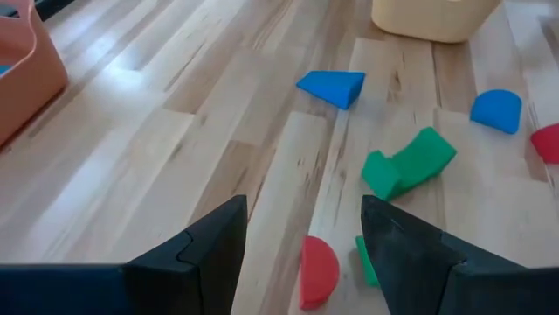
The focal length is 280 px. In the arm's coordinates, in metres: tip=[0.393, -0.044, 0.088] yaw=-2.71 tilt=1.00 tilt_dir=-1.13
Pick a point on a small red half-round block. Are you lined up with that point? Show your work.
Small red half-round block: at (319, 271)
Going straight down, the gripper lands at: (301, 263)
Offset right in the picture ≈ 0.010 m
Offset up in the picture ≈ -0.005 m
Picture right, in the arm's axes = (cos(yaw), sin(yaw)) = (cos(-2.71), sin(-2.71)) = (-0.908, -0.418)
Picture up, in the arm's axes = (-sin(yaw), cos(yaw)) = (0.418, -0.908)
Move = offset right × picture right + offset up × picture up = 0.010 × (-0.908, -0.418) + (-0.005) × (0.418, -0.908) = (-0.011, 0.000) m
New position = tip + move = (0.393, -0.044) + (-0.011, 0.000) = (0.382, -0.044) m
Distance to move = √((-0.011)² + 0.000²) = 0.011 m
Lined up (within 0.02 m)? 0.011 < 0.02, so yes
